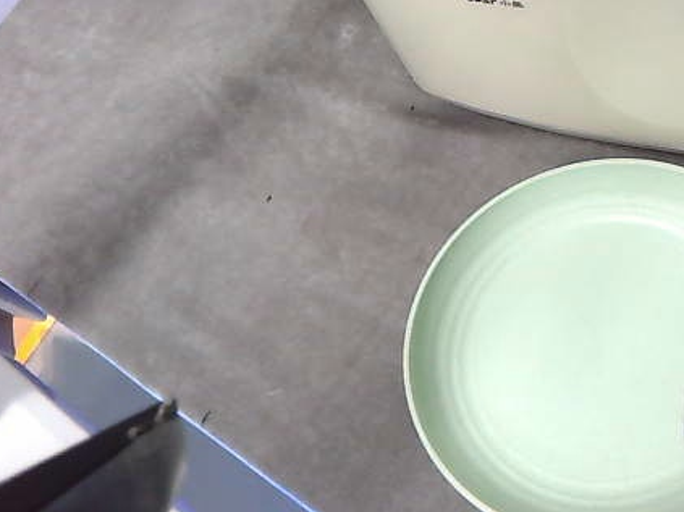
The distance from the fingertips to the toaster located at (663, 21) is 0.237 meters.
Compared with the fingertips, the plate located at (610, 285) sits off to the side by 0.091 meters to the right.
The estimated depth of the plate from the camera is 0.388 meters.
